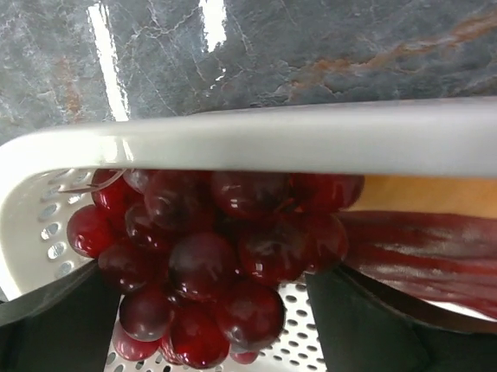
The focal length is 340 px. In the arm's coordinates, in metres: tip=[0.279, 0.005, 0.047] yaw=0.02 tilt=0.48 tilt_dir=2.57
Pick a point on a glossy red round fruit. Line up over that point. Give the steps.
Glossy red round fruit: at (199, 345)
Going straight down, the gripper lands at: (213, 255)
Gap right in the image ≈ 0.014 m, ignoring height (the point only appears left of the landing spot because of the viewpoint)
Gap up in the image ≈ 0.004 m
Image right, in the arm's axes = (cos(yaw), sin(yaw)) = (cos(0.02), sin(0.02)) = (1.000, 0.020)
Image up, in the arm's axes = (-sin(yaw), cos(yaw)) = (-0.020, 1.000)
Move = gap right · image right + gap up · image up = 0.014 · (1.000, 0.020) + 0.004 · (-0.020, 1.000) = (0.014, 0.004) m
Target = tip + move = (0.279, 0.005) + (0.014, 0.004) = (0.293, 0.009) m
Length of the move = √(0.014² + 0.004²) = 0.015 m
Lined up before moving (within 0.02 m)? 0.015 < 0.02, so yes
